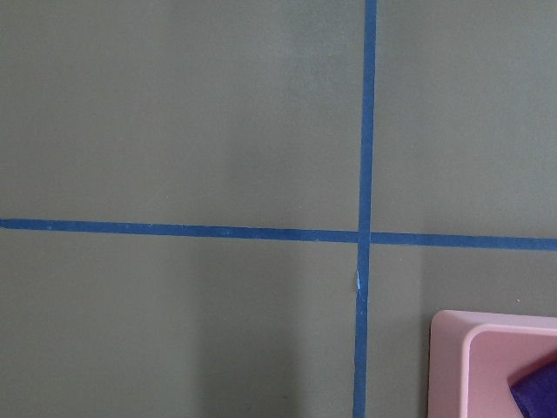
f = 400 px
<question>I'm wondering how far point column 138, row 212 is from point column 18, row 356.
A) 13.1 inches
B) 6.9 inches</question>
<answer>B</answer>
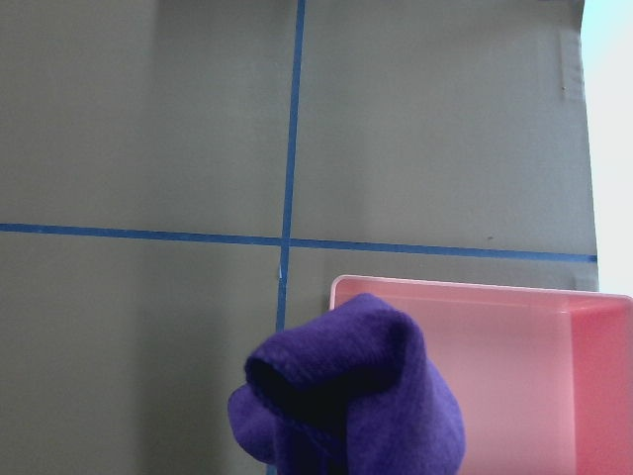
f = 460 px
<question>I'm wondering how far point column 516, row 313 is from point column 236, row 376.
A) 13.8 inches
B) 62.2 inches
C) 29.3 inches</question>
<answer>A</answer>
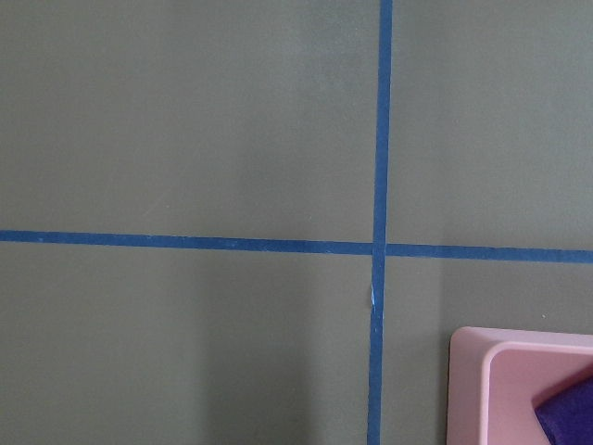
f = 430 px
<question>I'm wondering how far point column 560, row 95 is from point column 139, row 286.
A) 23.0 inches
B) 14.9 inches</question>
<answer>B</answer>
